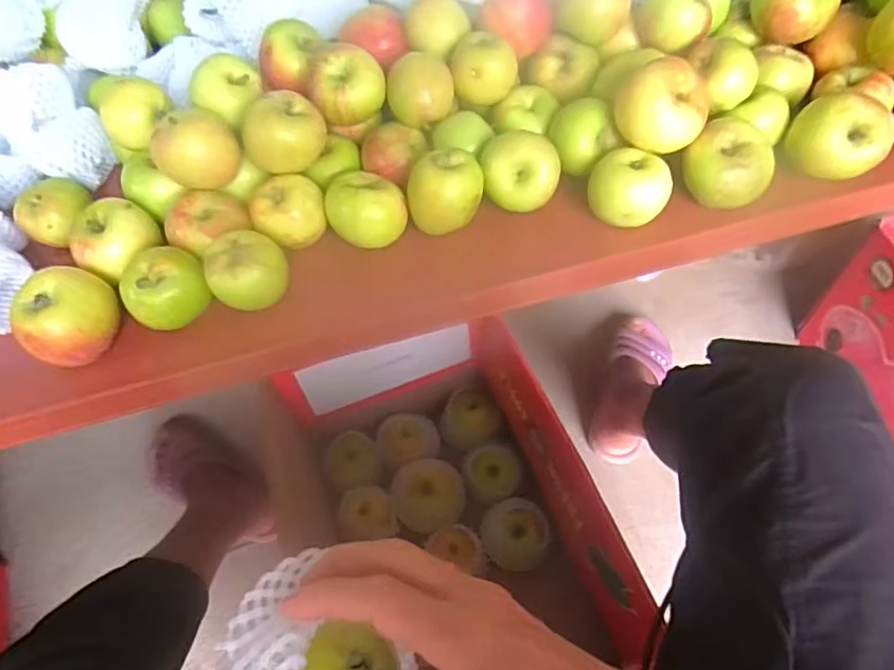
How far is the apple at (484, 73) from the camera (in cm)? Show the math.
Edges: (483, 30), (483, 107)
Real size ≈ 6.6 cm
Apparent size = 107 − 30 = 77 px
Focal length ≈ 600 px
Depth = focal length × real size ÷ apparent size = 600 × 6.6 ÷ 77 = 51.4 cm
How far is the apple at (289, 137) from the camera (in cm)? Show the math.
Edges: (240, 132), (327, 132)
Real size ≈ 7.2 cm
Apparent size = 327 − 240 = 87 px
Depth = focal length × real size ÷ apparent size = 600 × 7.2 ÷ 87 = 49.7 cm
